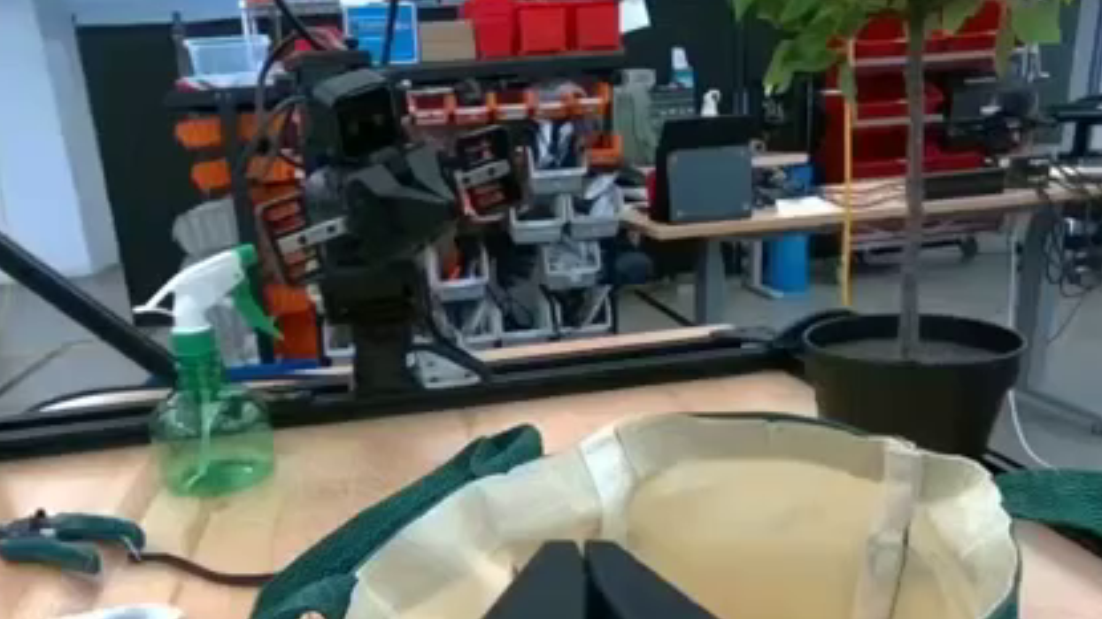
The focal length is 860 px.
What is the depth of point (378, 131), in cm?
57.4
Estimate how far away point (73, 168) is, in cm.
475.9
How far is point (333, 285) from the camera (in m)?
0.708
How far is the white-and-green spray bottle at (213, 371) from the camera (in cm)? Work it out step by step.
Actual span ≈ 16.2 cm
Edge pixels: (199, 261), (228, 490)
Span in the image = sqrt((228 - 199)^2 + (490 - 261)^2) = 231 px
Distance = focal length * actual span / span in the image = 860 * 16.2 / 231 = 60.3 cm
